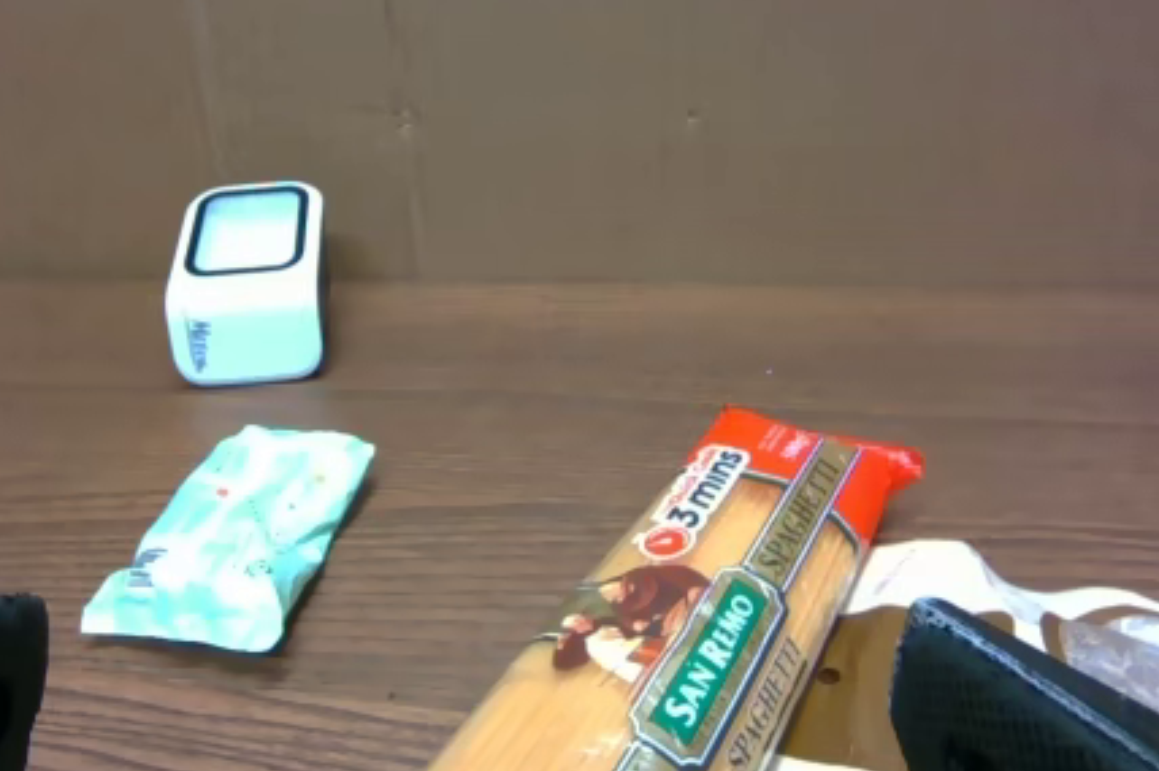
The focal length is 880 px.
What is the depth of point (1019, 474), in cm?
40.7
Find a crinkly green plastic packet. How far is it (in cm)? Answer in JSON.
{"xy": [239, 539], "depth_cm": 35.5}
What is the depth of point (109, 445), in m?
0.484
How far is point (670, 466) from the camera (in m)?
0.432
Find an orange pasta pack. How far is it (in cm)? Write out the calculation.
Location: (624, 723)
Endpoints: (591, 580), (777, 733)
Size in the image = sqrt((777 - 591)^2 + (733 - 580)^2) = 241 px
Actual size ≈ 7.7 cm
Distance from the camera = focal length * actual size / size in the image = 880 * 7.7 / 241 = 28.1 cm
